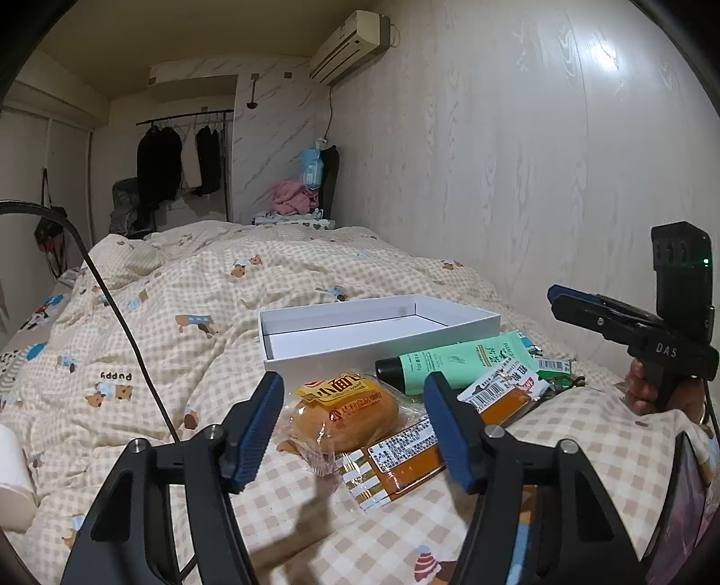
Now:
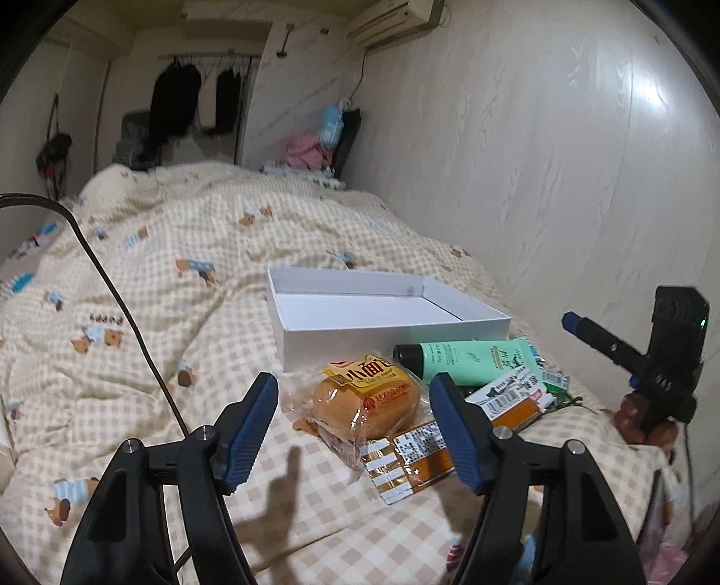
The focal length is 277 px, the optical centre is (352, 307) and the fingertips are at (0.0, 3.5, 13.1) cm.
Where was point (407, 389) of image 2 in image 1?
[377, 399]
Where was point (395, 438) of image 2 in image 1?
[369, 448]
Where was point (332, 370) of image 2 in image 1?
[304, 390]
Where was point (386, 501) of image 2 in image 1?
[365, 511]
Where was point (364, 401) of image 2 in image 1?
[330, 414]
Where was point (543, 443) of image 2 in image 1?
[534, 439]
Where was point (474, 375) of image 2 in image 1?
[457, 376]
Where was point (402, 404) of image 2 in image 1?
[375, 414]
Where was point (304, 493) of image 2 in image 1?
[286, 508]
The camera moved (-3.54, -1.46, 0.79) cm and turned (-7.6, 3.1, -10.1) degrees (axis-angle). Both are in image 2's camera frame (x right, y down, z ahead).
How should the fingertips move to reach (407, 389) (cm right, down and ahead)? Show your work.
Same point in image 1: (377, 399)
Lens distortion: small
Without the rotation = (377, 399) rotated by (7.6, -3.1, 10.1) degrees = (349, 361)
Disparity in x = 349 - 407 = -58 px
Pixels from centre = 349 - 352 = -3 px
Depth = (focal length * move right - pixels from centre * move ahead) / disparity = (277 * (-3.54) - (-3) * 0.79) / (-58) = (-980.58 - (-2.37)) / (-58) = -978.21 / (-58) = 16.9 cm
Right of the camera ≈ 3.5 cm
Down from the camera ≈ 5.2 cm
Offset = (right, down, depth) - fingertips = (3.5, 5.2, 16.9) - (0.0, 3.5, 13.1) = (3.5, 1.7, 3.8) cm
Between the fingers? no
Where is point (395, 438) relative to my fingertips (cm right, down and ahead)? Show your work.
Same point in image 1: (369, 448)
Lens distortion: too large to triangulate
Depth by eye ≈ 14.5 cm
Right of the camera ≈ 2.5 cm
Down from the camera ≈ 7.6 cm
Offset = (right, down, depth) - fingertips = (2.5, 7.6, 14.5) - (0.0, 3.5, 13.1) = (2.5, 4.1, 1.4) cm
Between the fingers? no
